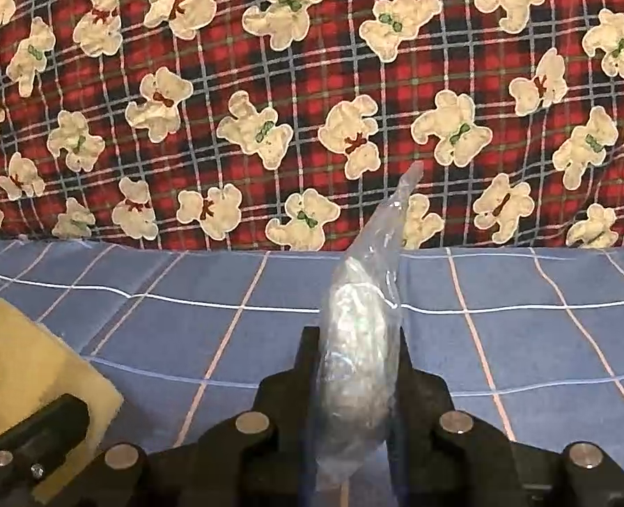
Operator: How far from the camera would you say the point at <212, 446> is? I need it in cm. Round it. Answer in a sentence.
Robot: The range from the camera to the point at <212, 446> is 7 cm.
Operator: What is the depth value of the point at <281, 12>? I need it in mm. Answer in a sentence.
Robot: In this image, the depth of the point at <281, 12> is roughly 337 mm.
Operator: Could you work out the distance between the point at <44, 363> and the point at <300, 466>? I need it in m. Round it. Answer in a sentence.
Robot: The segment joining the point at <44, 363> and the point at <300, 466> has a length of 0.10 m.
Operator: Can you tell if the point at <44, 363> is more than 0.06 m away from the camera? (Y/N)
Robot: Y.
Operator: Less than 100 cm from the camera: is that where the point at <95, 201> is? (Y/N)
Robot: Y.
